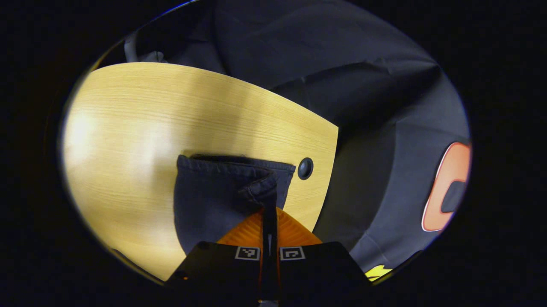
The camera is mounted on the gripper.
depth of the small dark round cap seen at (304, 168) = 289mm
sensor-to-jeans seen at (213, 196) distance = 162mm
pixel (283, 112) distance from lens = 226mm
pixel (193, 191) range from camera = 149mm
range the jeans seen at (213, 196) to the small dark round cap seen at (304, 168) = 197mm
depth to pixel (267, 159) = 223mm
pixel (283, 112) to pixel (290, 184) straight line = 159mm
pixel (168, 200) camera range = 138mm
